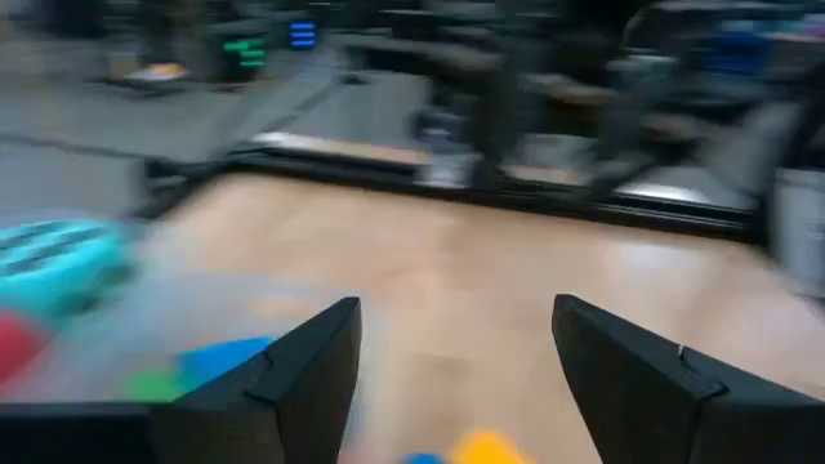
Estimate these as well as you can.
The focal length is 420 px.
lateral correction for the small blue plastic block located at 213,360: left
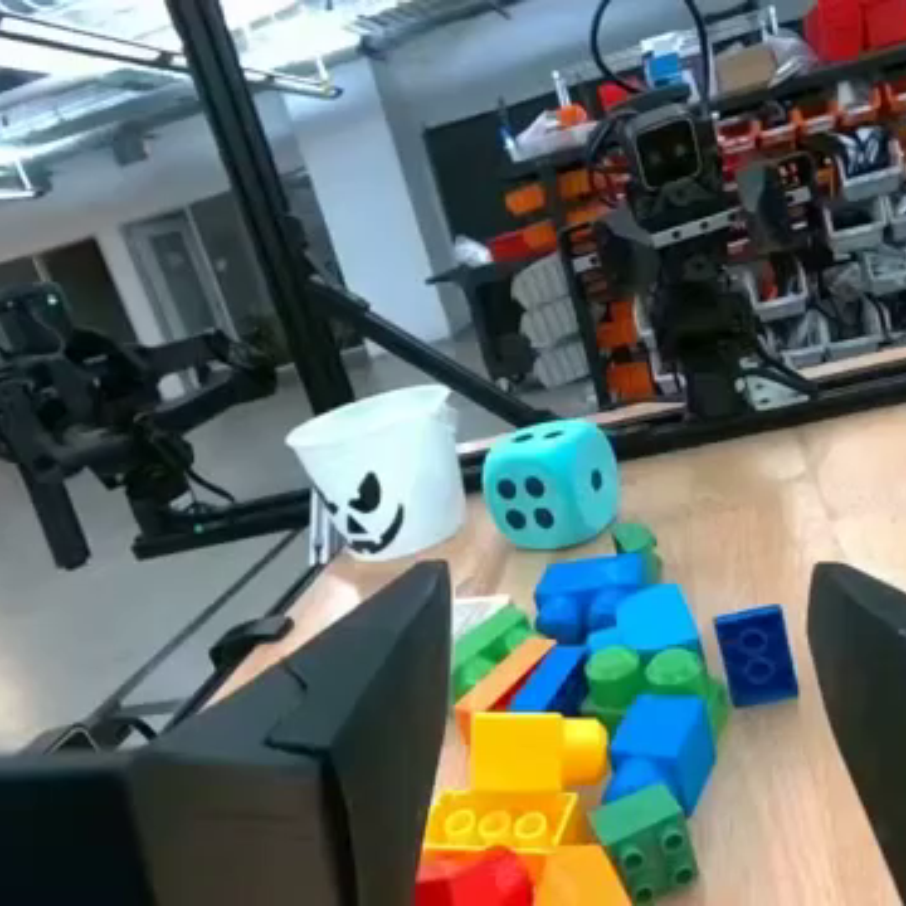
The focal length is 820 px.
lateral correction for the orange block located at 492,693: left
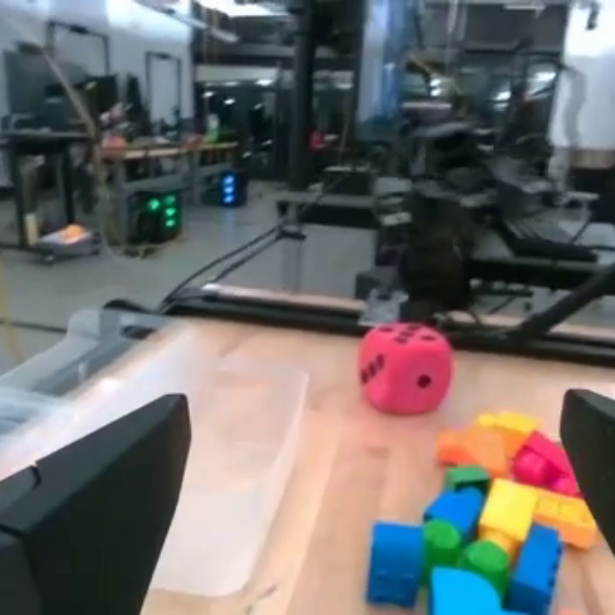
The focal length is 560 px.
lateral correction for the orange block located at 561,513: right
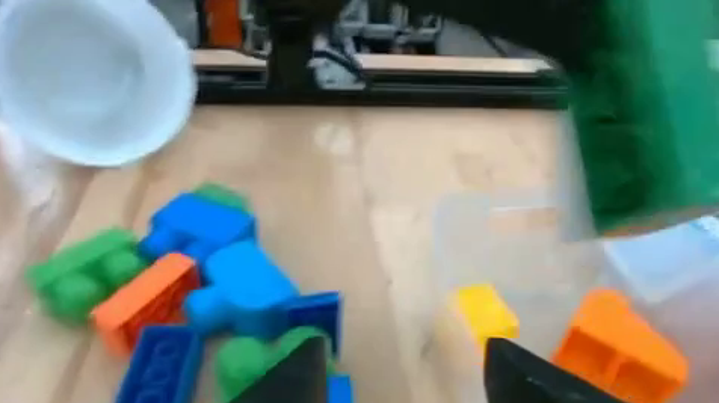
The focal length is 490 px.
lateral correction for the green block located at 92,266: left
